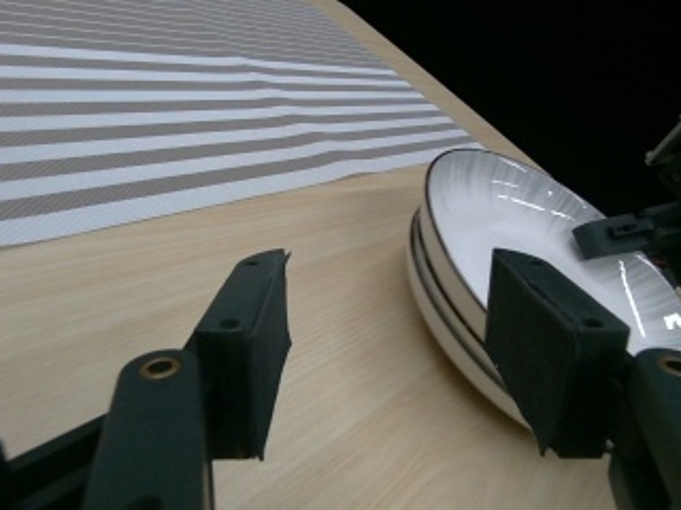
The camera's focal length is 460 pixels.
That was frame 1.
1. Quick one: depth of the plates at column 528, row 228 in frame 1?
31.5cm
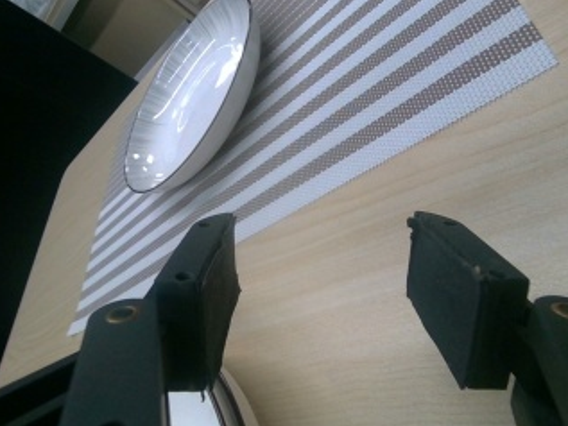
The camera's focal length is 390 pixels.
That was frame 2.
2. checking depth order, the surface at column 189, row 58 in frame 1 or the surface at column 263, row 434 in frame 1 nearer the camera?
The surface at column 263, row 434 in frame 1
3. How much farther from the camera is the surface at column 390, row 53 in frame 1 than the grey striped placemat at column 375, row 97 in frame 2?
35.2cm
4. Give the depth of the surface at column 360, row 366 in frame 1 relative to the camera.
21.4cm
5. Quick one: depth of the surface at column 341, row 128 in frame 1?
36.8cm
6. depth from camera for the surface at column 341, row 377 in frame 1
20.5cm
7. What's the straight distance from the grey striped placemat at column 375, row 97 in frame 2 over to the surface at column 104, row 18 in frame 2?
167.6cm
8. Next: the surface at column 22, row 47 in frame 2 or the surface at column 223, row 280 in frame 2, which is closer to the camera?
The surface at column 223, row 280 in frame 2
